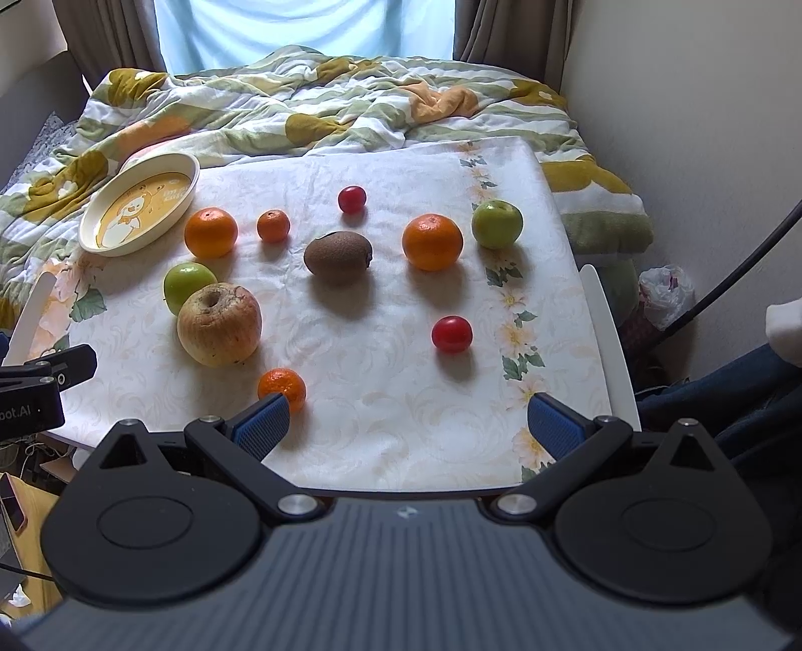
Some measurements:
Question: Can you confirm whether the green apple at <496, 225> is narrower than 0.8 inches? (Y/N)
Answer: N

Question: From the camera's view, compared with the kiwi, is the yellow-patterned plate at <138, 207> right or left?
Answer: left

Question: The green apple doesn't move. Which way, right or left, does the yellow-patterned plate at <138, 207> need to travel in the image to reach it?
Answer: right

